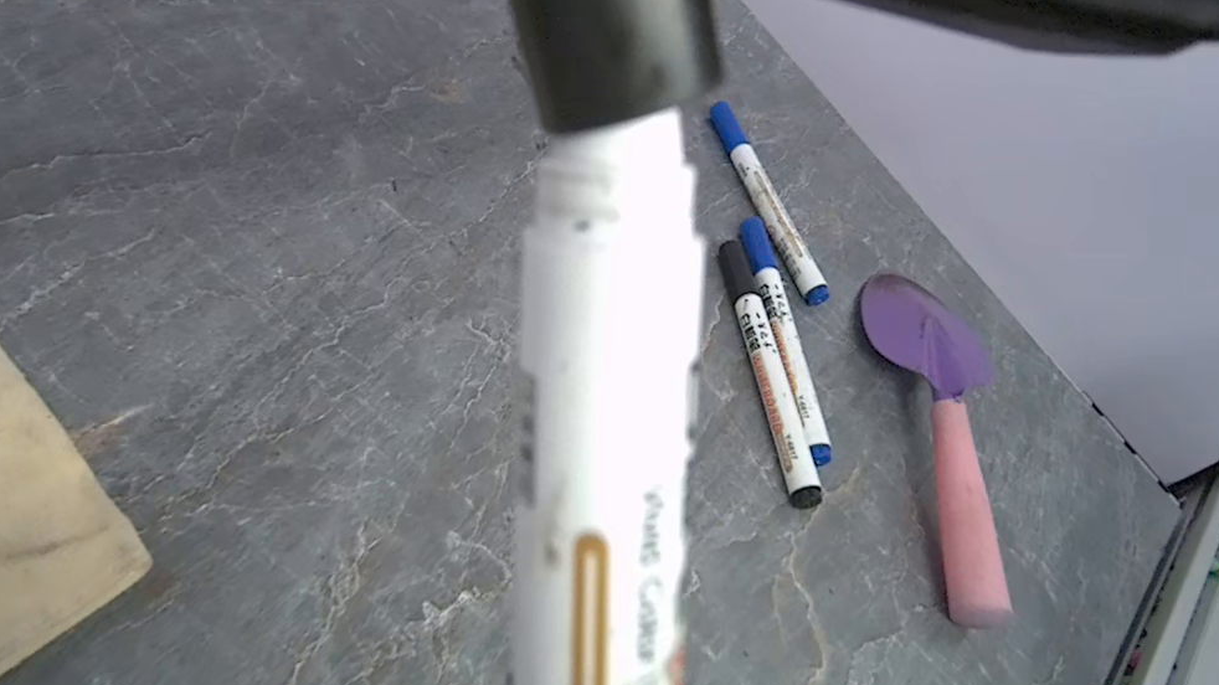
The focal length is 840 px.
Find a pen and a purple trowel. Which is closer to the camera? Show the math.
Pen: at (787, 432), depth ≈ 38.2 cm
Purple trowel: at (919, 334), depth ≈ 45.7 cm
Depths: 38.2 < 45.7
Closer: pen
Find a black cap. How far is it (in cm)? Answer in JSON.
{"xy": [737, 272], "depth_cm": 43.7}
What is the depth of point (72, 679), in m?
0.23
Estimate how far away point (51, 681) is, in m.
0.22
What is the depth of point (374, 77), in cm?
41.1
